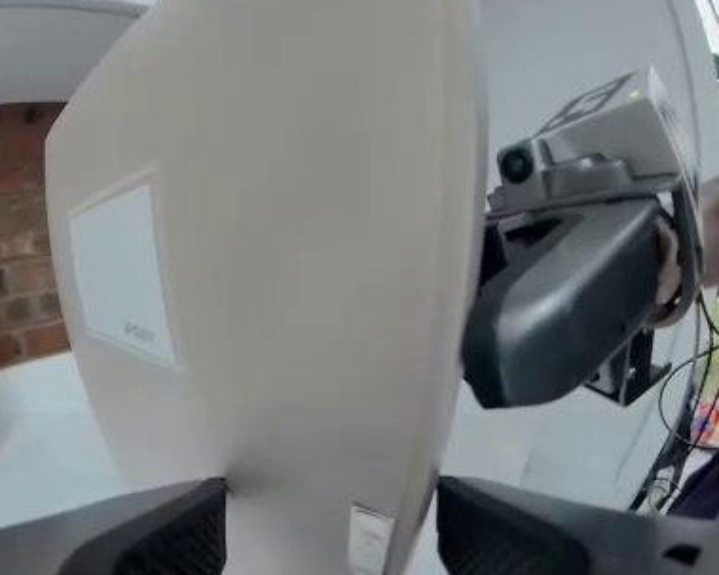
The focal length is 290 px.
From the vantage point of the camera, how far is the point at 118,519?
3.6 cm

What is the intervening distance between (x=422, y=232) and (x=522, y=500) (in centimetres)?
6.9

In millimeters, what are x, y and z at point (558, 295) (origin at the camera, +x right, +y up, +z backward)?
(40, 0, -52)

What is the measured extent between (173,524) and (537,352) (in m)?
0.09

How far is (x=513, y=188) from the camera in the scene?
141mm

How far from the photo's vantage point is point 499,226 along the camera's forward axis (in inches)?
4.98

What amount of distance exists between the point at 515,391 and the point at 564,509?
0.03m

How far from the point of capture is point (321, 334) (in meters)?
0.06

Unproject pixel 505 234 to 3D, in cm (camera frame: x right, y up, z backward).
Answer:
(6.9, 2.6, -13.0)

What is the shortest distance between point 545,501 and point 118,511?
0.10m

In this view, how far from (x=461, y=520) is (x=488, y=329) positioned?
55 mm

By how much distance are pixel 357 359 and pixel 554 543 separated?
54 mm

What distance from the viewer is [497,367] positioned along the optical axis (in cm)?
4.9

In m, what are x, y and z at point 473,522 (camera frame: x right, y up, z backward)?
(0.031, -0.059, -0.056)

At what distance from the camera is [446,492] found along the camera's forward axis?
0.07 meters

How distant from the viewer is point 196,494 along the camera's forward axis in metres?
0.06

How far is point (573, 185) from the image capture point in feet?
0.35

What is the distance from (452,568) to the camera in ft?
0.20
